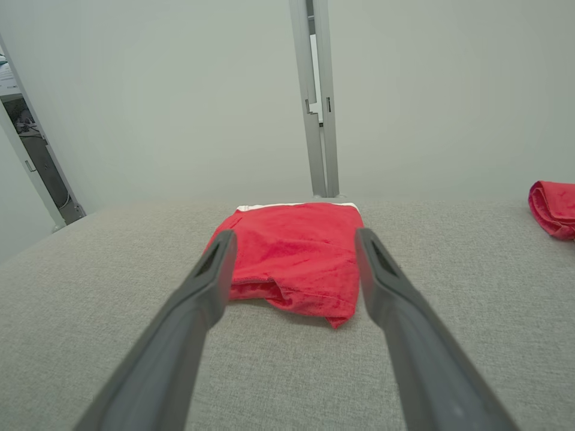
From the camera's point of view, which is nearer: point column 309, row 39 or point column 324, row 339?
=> Point column 324, row 339
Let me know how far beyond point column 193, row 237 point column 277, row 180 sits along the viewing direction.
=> 17.1 inches
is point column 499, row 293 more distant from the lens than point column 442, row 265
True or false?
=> False
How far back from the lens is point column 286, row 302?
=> 10.5 inches
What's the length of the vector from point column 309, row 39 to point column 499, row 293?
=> 25.6 inches
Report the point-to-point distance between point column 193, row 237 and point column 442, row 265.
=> 13.0 inches
